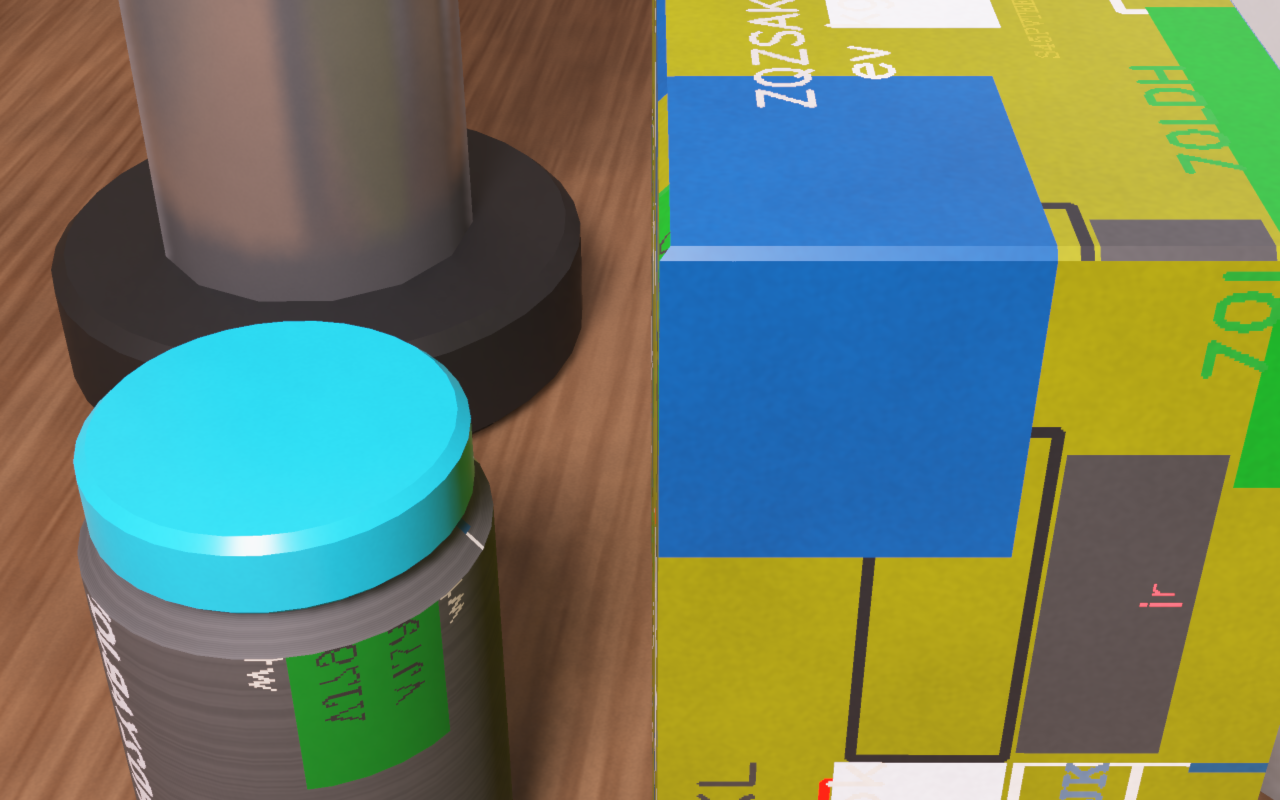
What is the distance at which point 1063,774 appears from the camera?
0.157 metres

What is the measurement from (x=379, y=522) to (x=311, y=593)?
15mm

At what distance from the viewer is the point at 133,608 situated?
0.872ft

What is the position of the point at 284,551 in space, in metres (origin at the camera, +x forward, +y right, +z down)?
(0.252, -0.052, 0.022)

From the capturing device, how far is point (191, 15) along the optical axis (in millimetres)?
402

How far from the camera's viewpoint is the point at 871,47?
155 millimetres

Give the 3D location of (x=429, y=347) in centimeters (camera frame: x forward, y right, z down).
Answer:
(43.0, -5.2, -1.3)

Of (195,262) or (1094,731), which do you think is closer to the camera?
(1094,731)

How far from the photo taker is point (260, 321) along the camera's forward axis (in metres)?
0.436

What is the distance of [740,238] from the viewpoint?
0.416 ft

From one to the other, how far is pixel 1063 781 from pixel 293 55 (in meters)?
0.298

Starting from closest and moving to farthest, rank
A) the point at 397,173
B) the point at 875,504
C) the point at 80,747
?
the point at 875,504 < the point at 80,747 < the point at 397,173

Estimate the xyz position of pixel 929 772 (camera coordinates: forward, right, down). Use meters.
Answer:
(0.156, 0.026, 0.034)

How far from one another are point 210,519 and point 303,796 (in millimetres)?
52

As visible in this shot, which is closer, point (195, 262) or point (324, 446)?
point (324, 446)

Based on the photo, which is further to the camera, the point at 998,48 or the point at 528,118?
the point at 528,118

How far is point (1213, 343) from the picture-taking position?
13.0cm

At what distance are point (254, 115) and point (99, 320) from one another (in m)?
0.070

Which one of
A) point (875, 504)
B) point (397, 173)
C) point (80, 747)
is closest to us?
point (875, 504)

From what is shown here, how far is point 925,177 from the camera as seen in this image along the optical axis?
13.5cm

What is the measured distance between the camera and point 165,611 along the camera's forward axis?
0.864ft

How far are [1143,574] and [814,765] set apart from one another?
3.4cm

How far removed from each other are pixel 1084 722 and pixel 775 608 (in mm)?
31
